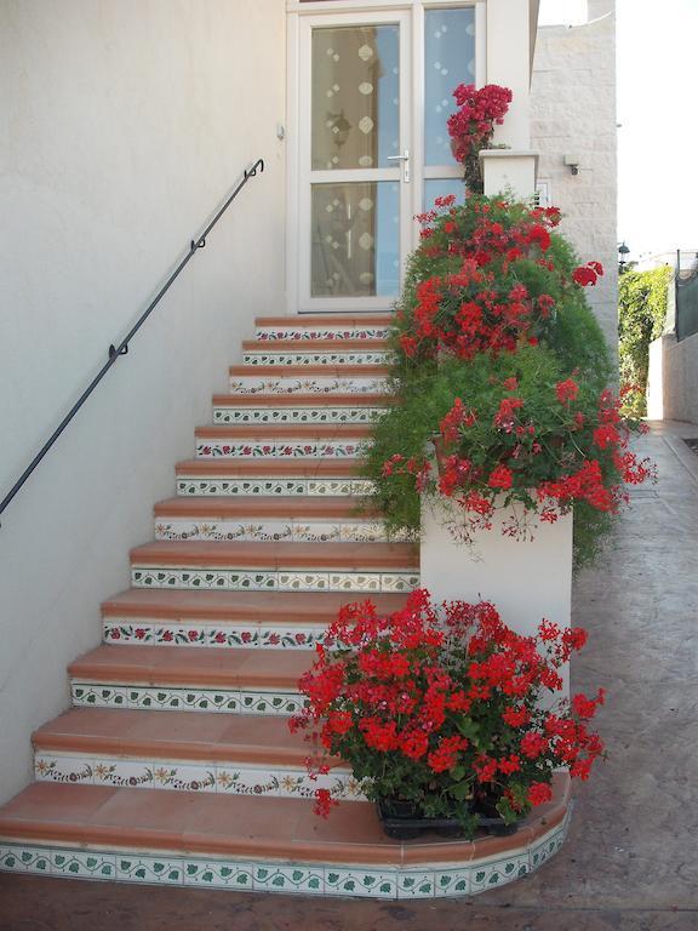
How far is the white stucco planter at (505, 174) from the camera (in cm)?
447.3
